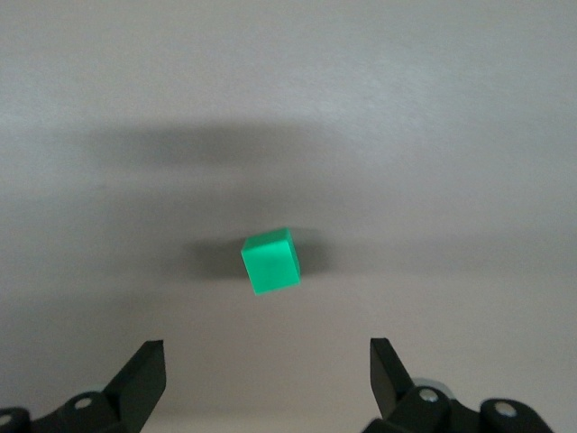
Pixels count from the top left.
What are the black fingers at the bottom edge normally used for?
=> They are normally used to grip and hold objects.
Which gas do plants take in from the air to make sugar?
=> Carbon dioxide
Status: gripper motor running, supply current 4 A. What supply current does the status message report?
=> The status message reports a supply current of 4 A.
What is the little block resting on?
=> It is resting on a plain grey surface.
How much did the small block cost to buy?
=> I can't tell its price from the photo.
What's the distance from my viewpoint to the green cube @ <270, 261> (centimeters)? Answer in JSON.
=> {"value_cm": 25.2}
